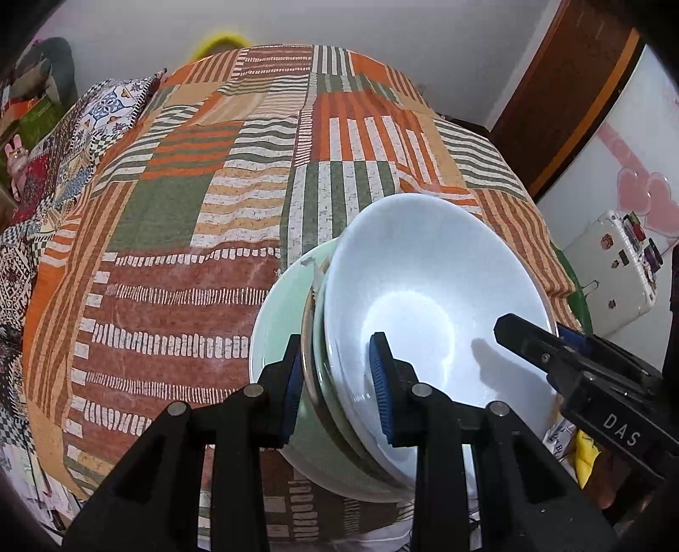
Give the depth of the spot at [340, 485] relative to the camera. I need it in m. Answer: 0.115 m.
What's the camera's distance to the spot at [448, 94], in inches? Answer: 59.4 in.
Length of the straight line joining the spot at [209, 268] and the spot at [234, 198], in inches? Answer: 3.1 in.
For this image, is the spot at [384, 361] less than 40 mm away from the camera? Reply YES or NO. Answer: NO.
